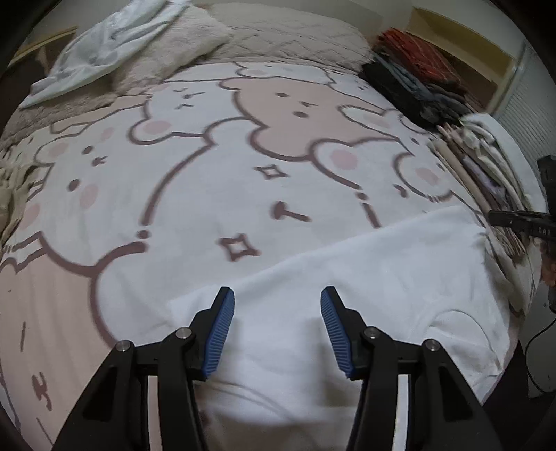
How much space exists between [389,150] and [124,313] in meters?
0.407

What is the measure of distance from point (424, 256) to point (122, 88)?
640 mm

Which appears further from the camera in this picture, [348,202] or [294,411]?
[348,202]

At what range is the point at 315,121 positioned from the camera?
304mm

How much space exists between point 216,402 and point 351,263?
0.149m

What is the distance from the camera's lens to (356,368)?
6.2cm

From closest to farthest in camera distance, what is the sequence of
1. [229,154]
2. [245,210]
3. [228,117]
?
1. [245,210]
2. [229,154]
3. [228,117]

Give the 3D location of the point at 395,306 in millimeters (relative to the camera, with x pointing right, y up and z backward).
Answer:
(102, -58, -156)

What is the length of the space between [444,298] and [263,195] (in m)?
0.220

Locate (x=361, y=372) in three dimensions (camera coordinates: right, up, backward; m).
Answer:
(0.031, -0.048, -0.062)

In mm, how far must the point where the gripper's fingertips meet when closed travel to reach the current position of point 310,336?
45

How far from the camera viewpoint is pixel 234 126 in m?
0.270

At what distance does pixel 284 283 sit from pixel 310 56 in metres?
0.727

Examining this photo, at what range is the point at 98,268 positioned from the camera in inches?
5.49

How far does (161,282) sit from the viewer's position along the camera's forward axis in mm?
147

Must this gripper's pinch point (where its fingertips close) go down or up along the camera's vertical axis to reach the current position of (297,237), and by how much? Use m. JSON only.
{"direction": "up", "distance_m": 0.035}

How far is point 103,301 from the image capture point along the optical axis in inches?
4.93

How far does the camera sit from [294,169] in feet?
0.765

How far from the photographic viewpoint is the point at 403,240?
0.200 m

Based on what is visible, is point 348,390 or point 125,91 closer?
point 348,390

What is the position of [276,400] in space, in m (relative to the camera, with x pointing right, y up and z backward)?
(0.000, -0.108, -0.112)

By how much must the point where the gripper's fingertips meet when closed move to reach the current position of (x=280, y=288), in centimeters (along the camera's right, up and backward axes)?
(0.4, -0.3, -2.8)

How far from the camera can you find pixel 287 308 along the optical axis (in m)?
0.151

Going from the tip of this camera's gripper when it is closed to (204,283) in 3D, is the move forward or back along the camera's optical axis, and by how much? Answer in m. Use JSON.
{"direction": "forward", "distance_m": 0.022}

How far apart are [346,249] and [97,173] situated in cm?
30.9

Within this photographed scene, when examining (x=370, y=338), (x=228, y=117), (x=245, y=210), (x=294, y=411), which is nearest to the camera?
(x=370, y=338)

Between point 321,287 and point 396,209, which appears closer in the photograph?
point 321,287
